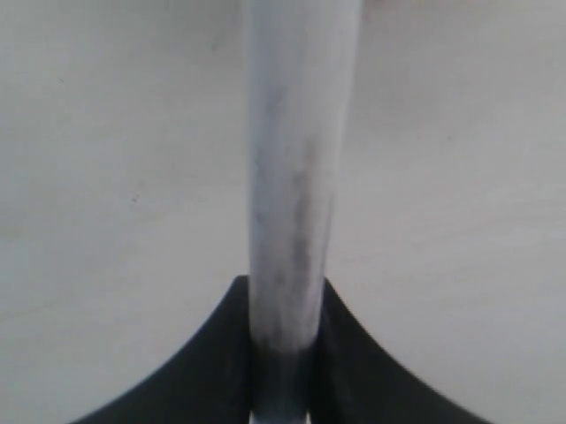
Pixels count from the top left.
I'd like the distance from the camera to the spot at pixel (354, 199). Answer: 26.9 centimeters
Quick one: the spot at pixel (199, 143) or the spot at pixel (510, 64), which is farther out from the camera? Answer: the spot at pixel (199, 143)
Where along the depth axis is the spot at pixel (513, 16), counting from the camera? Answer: 22.0 centimeters
